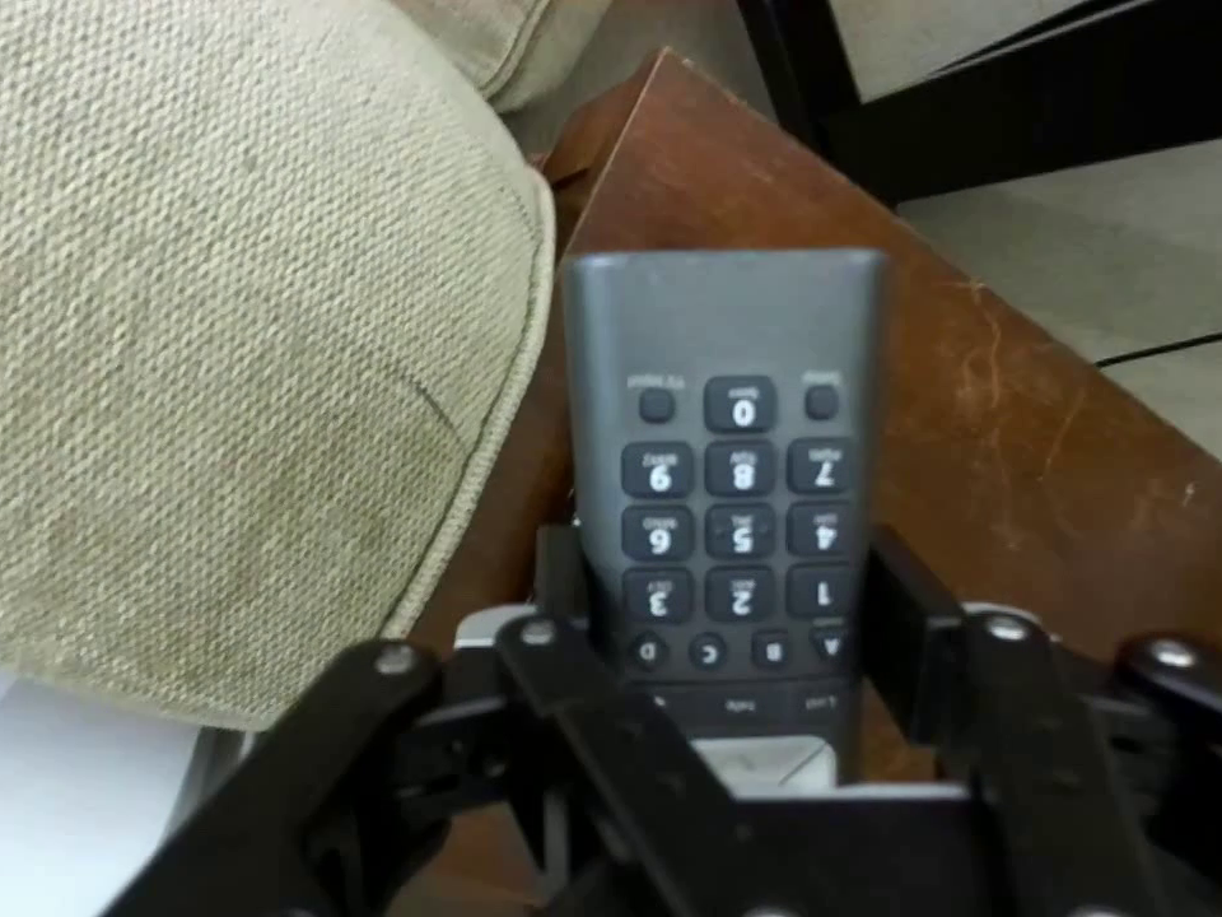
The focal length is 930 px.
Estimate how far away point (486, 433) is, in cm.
29.8
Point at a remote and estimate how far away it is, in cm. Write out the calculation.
Pixel: (722, 339)
Endpoints: (723, 251), (723, 736)
Size in the image = 736 − 251 = 485 px
True size ≈ 7.9 cm
Depth = focal length × true size ÷ size in the image = 930 × 7.9 ÷ 485 = 15.1 cm
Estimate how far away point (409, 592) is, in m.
0.290
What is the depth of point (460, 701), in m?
0.118
